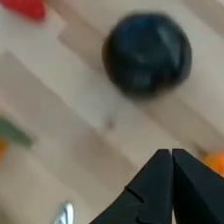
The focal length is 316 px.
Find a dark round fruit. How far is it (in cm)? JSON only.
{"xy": [148, 54], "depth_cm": 18.3}
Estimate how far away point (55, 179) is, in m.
0.228
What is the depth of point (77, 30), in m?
0.231
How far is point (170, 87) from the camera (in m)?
0.197
